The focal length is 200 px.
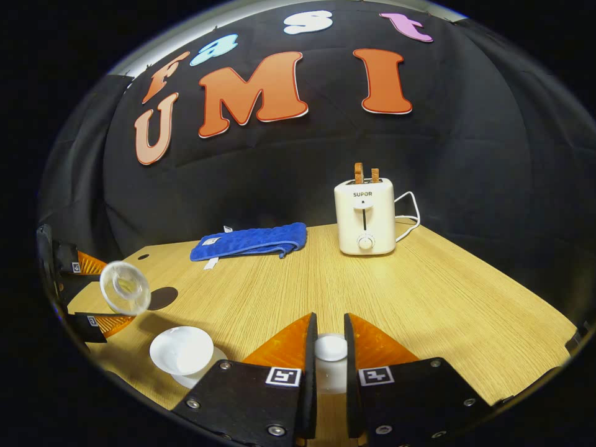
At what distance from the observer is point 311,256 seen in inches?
18.19

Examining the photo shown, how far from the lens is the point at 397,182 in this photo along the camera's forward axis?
58.5 centimetres

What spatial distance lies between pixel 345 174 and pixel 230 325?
55.3cm

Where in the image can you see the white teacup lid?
(331, 349)

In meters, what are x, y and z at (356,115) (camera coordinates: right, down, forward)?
(0.165, -0.379, 0.506)

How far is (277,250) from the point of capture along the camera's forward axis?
0.511m

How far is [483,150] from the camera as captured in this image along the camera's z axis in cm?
36.4

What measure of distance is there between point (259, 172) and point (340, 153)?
265 millimetres

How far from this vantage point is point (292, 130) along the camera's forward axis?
55.2cm

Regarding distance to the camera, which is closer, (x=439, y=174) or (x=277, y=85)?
(x=277, y=85)

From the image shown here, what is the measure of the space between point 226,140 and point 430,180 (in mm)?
704

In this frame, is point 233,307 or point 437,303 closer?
point 437,303

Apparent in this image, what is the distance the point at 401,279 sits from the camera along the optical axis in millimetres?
289

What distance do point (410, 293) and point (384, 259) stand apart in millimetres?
133

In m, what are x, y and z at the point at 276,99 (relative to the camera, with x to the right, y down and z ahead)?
(-0.083, -0.437, 0.508)

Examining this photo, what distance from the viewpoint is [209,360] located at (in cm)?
11.9

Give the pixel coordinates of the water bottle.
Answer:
(125, 287)

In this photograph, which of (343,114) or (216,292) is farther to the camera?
(343,114)

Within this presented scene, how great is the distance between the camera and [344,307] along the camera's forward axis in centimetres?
25.4
